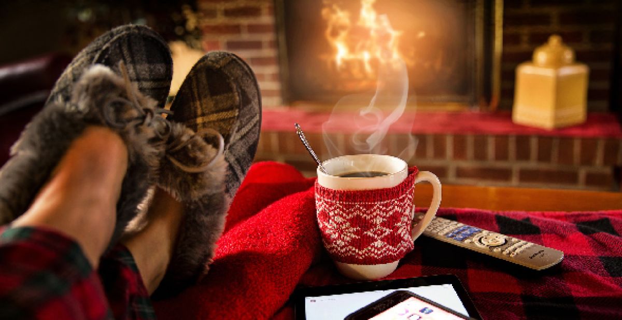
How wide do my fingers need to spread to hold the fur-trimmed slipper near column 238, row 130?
9.0 cm.
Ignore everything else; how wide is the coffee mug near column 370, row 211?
12.1 cm.
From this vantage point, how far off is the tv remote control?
83.9 cm.
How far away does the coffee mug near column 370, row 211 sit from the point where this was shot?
77.3 cm.
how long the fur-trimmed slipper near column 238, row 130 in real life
26.0 cm.
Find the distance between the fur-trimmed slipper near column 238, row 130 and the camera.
89.5 cm.
